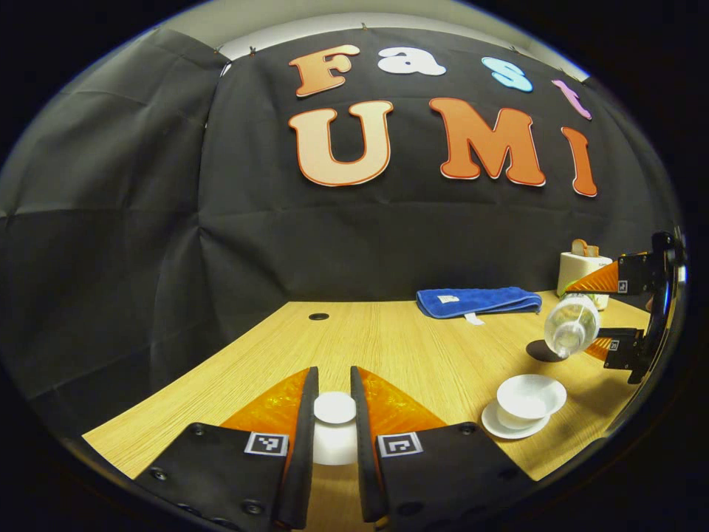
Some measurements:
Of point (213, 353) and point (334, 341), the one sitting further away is point (213, 353).
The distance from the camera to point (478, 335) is 0.452 m.
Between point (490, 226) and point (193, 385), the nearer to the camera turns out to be point (193, 385).
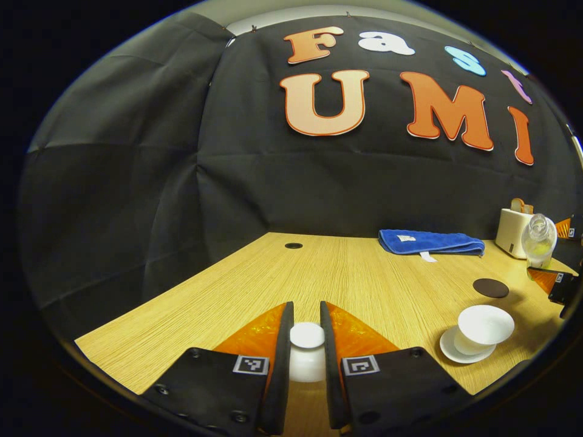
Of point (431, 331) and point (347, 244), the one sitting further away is point (347, 244).
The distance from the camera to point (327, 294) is 0.320 m.
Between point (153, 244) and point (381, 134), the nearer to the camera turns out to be point (153, 244).
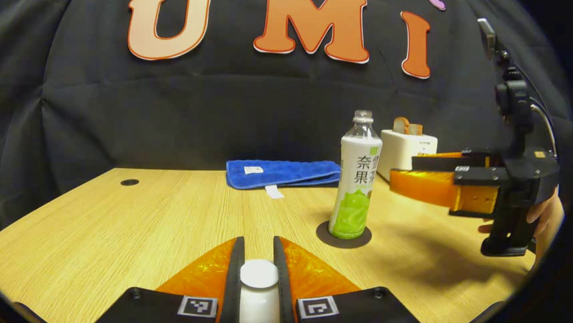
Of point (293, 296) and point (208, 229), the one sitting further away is point (208, 229).
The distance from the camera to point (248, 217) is 0.399 m.
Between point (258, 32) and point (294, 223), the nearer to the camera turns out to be point (294, 223).
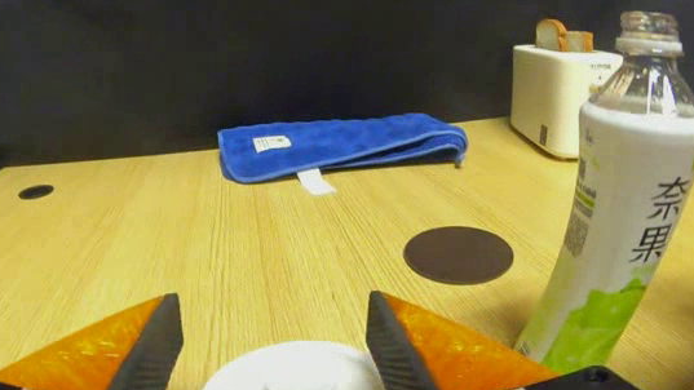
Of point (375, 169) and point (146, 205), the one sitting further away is point (375, 169).
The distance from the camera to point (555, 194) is 0.455 m.
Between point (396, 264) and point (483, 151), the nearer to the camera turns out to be point (396, 264).
